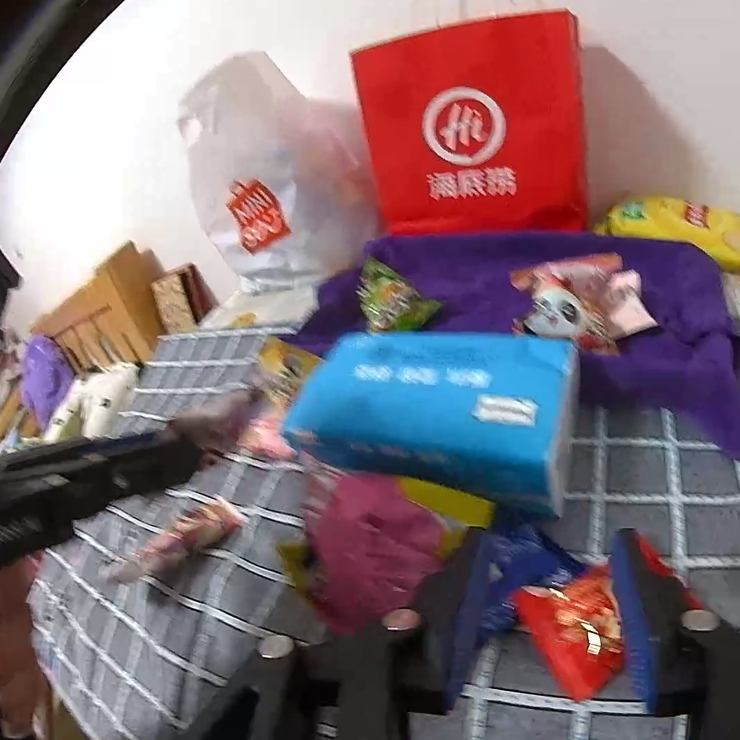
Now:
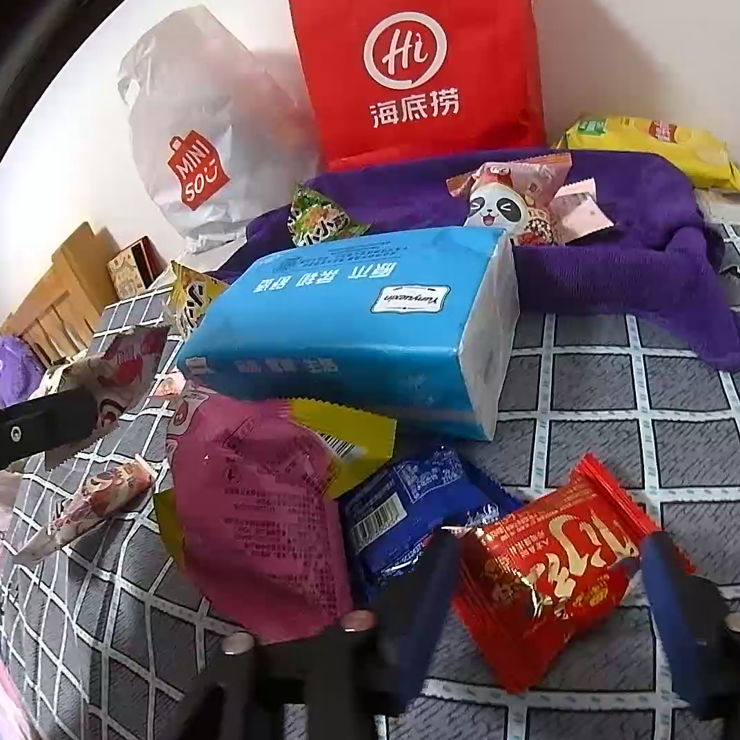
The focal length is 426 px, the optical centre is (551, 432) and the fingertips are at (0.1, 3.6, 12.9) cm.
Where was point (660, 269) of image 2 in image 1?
[693, 376]
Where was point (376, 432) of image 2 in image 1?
[475, 511]
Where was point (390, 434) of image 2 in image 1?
[487, 514]
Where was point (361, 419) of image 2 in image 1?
[462, 499]
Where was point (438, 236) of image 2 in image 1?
[520, 350]
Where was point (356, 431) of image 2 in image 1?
[459, 509]
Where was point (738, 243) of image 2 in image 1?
out of view
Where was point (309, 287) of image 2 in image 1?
[415, 386]
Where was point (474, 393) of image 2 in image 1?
[551, 483]
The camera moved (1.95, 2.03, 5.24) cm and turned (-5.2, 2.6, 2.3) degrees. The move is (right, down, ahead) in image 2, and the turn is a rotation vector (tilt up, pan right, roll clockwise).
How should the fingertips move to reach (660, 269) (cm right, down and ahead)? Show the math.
Same point in image 1: (693, 376)
Lens distortion: too large to triangulate
Estimated depth ≈ 18.6 cm
Right of the camera ≈ 5.2 cm
Down from the camera ≈ -7.7 cm
From the fingertips = (right, down, depth) - fingertips = (5.2, -7.7, 18.6) - (0.1, 3.6, 12.9) = (5.1, -11.3, 5.7) cm
Between the fingers? no
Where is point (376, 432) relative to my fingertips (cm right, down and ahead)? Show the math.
Same point in image 1: (475, 511)
Lens distortion: too large to triangulate
Estimated depth ≈ 14.8 cm
Right of the camera ≈ -6.5 cm
Down from the camera ≈ 0.0 cm
From the fingertips = (right, down, depth) - fingertips = (-6.5, 0.0, 14.8) - (0.1, 3.6, 12.9) = (-6.6, -3.6, 1.9) cm
Between the fingers? no
